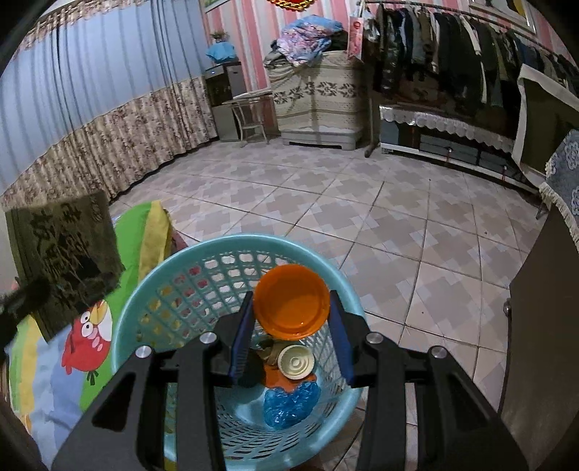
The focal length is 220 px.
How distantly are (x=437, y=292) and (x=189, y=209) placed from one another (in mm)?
1468

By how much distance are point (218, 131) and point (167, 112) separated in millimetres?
758

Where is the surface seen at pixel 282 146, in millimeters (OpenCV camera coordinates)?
(-73, -885, 2047)

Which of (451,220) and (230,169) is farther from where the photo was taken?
(230,169)

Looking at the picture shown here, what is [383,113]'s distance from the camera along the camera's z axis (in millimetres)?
1426

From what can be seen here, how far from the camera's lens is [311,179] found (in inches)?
55.91

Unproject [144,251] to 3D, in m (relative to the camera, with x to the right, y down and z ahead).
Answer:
(-0.251, 0.023, 0.325)

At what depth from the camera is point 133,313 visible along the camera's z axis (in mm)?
194

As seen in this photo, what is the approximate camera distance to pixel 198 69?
207.6 cm

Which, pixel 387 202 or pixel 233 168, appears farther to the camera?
pixel 233 168

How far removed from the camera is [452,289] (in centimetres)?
66.4

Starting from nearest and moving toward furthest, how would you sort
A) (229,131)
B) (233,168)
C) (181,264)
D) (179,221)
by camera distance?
(181,264)
(179,221)
(233,168)
(229,131)

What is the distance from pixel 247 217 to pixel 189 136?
1.99 metres

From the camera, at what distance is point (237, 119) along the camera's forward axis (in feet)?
7.65

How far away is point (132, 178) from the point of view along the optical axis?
2009 millimetres

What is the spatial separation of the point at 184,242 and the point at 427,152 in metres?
1.75

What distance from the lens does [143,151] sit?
2.02m
